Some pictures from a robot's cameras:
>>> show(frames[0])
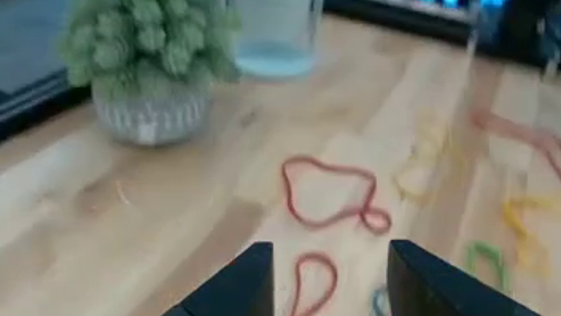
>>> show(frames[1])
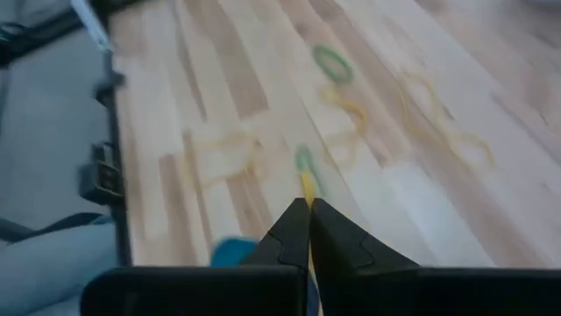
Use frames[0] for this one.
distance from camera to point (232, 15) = 43 cm
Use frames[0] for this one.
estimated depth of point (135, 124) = 41 cm
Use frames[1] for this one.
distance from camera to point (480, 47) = 36 cm
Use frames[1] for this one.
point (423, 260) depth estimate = 28 cm
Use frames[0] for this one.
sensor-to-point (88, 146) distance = 43 cm
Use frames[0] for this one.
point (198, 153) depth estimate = 44 cm
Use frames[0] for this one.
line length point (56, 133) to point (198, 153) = 12 cm
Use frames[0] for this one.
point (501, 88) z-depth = 62 cm
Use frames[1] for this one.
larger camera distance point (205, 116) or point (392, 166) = point (205, 116)
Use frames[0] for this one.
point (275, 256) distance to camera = 35 cm
